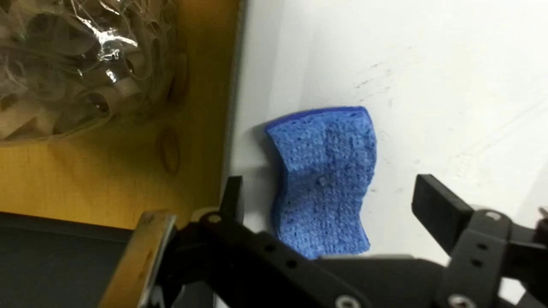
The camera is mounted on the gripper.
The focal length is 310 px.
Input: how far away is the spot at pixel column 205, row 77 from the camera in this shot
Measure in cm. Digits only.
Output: 34.7
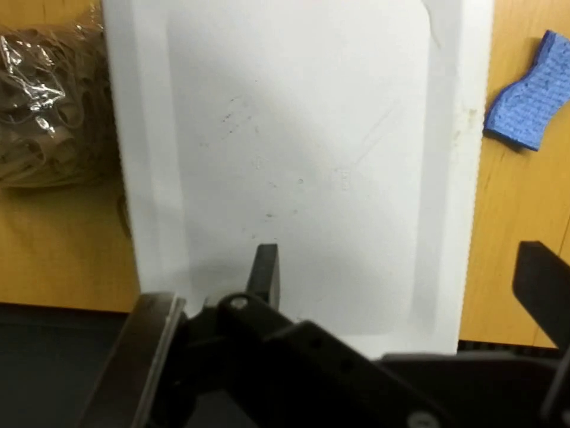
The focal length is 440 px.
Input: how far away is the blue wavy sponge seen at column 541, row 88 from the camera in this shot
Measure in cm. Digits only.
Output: 43.7
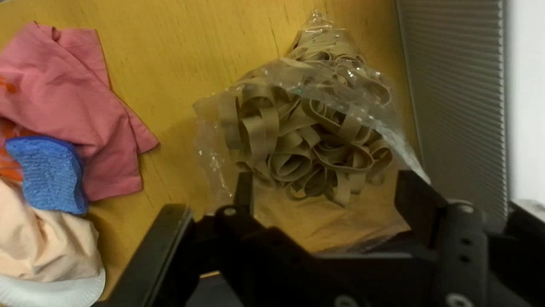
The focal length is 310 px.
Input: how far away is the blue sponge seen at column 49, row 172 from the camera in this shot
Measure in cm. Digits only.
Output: 35.1
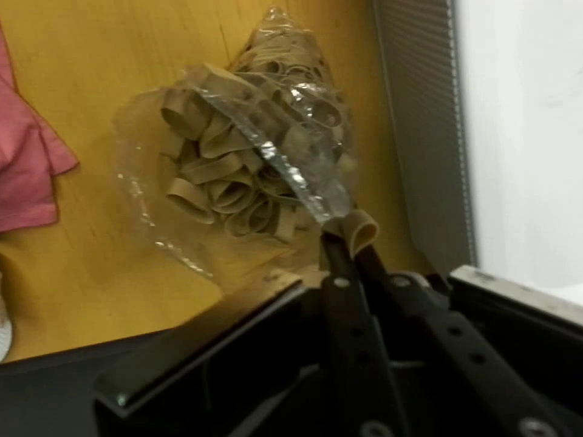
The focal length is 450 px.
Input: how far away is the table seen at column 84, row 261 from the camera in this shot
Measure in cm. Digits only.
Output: 51.8
